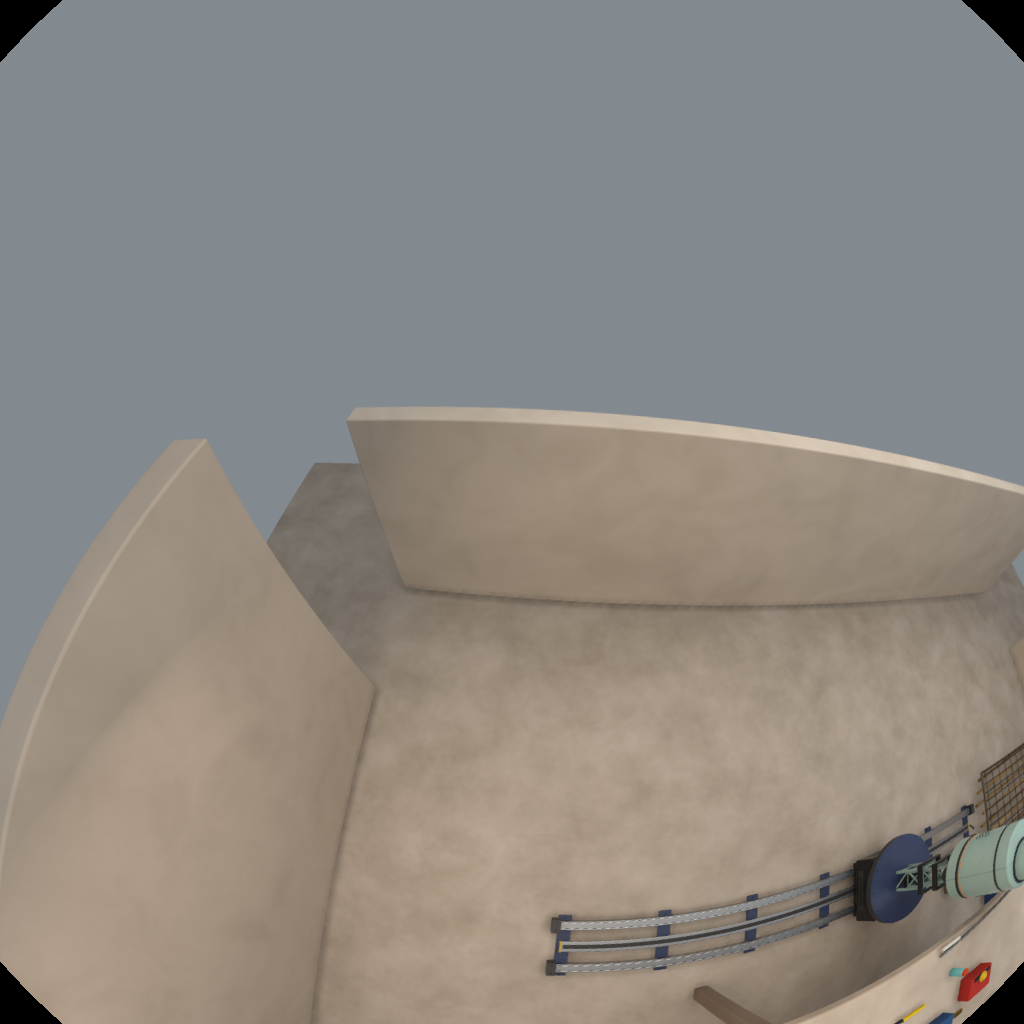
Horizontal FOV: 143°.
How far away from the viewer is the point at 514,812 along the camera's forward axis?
1516 millimetres

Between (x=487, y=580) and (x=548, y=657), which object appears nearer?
(x=548, y=657)

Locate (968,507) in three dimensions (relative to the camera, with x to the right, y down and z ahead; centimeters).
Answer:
(280.6, -2.8, 138.8)

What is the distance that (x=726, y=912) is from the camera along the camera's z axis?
101.8 cm

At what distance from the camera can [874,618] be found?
2.03 m

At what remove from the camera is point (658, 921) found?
1.05 metres

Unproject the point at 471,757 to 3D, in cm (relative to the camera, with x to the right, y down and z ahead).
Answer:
(-19.3, 116.8, 170.9)

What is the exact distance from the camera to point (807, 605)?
2.18 metres

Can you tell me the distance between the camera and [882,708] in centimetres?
159.1

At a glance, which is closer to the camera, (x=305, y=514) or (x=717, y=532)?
(x=717, y=532)

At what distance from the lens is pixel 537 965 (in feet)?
3.17

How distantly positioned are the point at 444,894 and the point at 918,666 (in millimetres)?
3226

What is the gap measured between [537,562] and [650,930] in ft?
6.36

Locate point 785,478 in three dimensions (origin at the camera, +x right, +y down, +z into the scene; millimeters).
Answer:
(1186, -145, 1506)

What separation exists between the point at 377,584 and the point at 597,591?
1.32 meters

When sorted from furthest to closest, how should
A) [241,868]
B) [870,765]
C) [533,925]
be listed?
[870,765]
[533,925]
[241,868]

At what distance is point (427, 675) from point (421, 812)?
0.73 m

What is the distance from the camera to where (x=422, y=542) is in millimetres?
2060

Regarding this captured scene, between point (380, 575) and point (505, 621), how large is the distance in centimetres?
85.0

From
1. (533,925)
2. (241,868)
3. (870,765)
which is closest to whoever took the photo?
(241,868)

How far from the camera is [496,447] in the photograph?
158.0cm

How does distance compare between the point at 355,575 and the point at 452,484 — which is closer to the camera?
the point at 452,484

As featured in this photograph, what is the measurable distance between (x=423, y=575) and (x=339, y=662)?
31.58 inches
